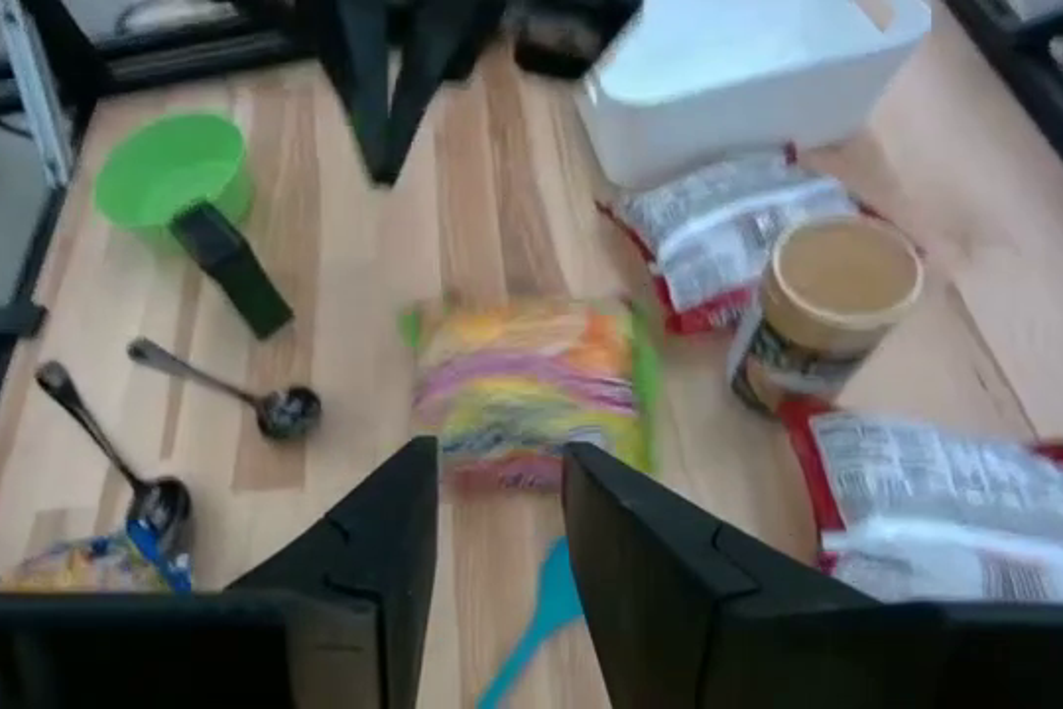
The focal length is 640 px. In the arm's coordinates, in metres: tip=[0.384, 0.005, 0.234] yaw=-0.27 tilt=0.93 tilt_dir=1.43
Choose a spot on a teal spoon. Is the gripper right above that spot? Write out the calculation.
Teal spoon: at (558, 609)
Going straight down, the gripper lands at: (544, 657)
Offset right in the picture: about 0.008 m
Offset up in the picture: about 0.021 m
Picture right, in the arm's axes = (cos(yaw), sin(yaw)) = (cos(-0.27), sin(-0.27)) = (0.964, -0.267)
Picture up, in the arm's axes = (-sin(yaw), cos(yaw)) = (0.267, 0.964)
Move = offset right * picture right + offset up * picture up = 0.008 * (0.964, -0.267) + 0.021 * (0.267, 0.964) = (0.013, 0.018) m
Target = tip + move = (0.384, 0.005) + (0.013, 0.018) = (0.397, 0.023) m
Length of the move = sqrt(0.013^2 + 0.018^2) = 0.022 m
Lined up (within 0.02 m)? 0.022 >= 0.02, so no
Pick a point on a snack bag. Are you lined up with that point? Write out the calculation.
Snack bag: at (536, 371)
Going straight down, the gripper lands at: (544, 657)
Offset right in the picture: about 0.007 m
Offset up in the picture: about 0.134 m
Picture right, in the arm's axes = (cos(yaw), sin(yaw)) = (cos(-0.27), sin(-0.27)) = (0.964, -0.267)
Picture up, in the arm's axes = (-sin(yaw), cos(yaw)) = (0.267, 0.964)
Move = offset right * picture right + offset up * picture up = 0.007 * (0.964, -0.267) + 0.134 * (0.267, 0.964) = (0.043, 0.127) m
Target = tip + move = (0.384, 0.005) + (0.043, 0.127) = (0.427, 0.132) m
Length of the move = sqrt(0.043^2 + 0.127^2) = 0.134 m
Lined up (within 0.02 m)? 0.134 >= 0.02, so no
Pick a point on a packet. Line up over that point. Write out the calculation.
Packet: at (703, 225)
Going straight down, the gripper lands at: (544, 657)
Offset right in the picture: about 0.109 m
Offset up in the picture: about 0.220 m
Picture right, in the arm's axes = (cos(yaw), sin(yaw)) = (cos(-0.27), sin(-0.27)) = (0.964, -0.267)
Picture up, in the arm's axes = (-sin(yaw), cos(yaw)) = (0.267, 0.964)
Move = offset right * picture right + offset up * picture up = 0.109 * (0.964, -0.267) + 0.220 * (0.267, 0.964) = (0.164, 0.183) m
Target = tip + move = (0.384, 0.005) + (0.164, 0.183) = (0.548, 0.188) m
Length of the move = sqrt(0.164^2 + 0.183^2) = 0.246 m
Lined up to begin with (within 0.02 m)? 0.246 >= 0.02, so no
